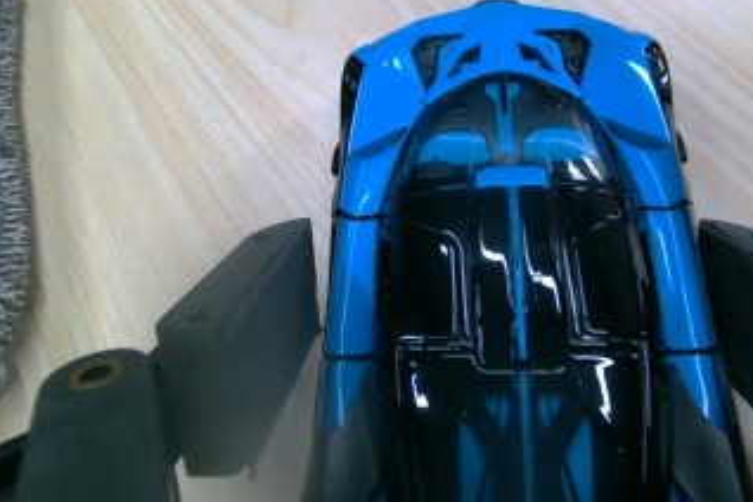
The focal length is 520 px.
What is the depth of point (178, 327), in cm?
6.0
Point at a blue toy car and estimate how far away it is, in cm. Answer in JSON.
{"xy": [522, 365], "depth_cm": 6.8}
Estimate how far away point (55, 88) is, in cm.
14.6
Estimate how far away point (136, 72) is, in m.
0.147
